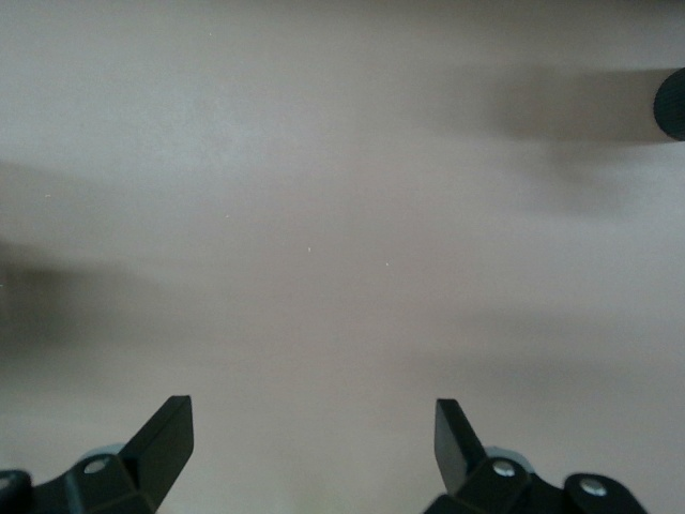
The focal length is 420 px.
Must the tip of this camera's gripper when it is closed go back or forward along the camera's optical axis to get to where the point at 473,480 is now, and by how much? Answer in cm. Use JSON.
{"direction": "back", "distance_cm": 6.1}

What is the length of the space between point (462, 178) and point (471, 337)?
0.772 feet

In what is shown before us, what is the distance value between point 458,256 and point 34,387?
2.333 ft

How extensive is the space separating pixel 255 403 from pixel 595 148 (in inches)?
24.66

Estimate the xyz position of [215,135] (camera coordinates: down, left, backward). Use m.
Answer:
(-0.178, 0.187, -0.597)

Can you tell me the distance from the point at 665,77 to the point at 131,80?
2.427ft

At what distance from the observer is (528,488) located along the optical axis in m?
0.099

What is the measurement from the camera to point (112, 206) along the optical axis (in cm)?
62.2

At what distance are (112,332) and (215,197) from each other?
27.5 cm

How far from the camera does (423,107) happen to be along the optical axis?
0.575m

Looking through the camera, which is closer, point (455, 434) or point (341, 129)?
point (455, 434)

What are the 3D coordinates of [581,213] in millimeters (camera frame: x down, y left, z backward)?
(-64, -335, -582)

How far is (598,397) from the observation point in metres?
0.620

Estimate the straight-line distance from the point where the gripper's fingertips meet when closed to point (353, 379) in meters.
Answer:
0.492

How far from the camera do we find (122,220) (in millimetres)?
624

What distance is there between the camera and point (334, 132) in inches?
23.10

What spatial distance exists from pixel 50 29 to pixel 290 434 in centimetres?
69.8

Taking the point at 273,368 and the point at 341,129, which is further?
the point at 273,368

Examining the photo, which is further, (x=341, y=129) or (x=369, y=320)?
(x=369, y=320)

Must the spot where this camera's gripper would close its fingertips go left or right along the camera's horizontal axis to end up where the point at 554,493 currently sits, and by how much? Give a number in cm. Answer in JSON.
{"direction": "right", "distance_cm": 6.3}

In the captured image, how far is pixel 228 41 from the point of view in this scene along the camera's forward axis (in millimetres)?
577

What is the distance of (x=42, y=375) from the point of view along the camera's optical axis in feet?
2.196

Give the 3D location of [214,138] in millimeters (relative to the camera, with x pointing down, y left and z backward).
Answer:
(-174, 189, -598)

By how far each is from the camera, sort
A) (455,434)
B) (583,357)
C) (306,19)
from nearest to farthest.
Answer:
(455,434) < (306,19) < (583,357)

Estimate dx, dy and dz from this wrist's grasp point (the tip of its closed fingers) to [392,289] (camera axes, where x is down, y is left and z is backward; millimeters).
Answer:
(-14, -80, -450)

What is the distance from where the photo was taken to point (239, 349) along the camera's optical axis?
0.643 metres

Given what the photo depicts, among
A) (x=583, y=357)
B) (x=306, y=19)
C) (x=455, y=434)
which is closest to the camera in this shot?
(x=455, y=434)
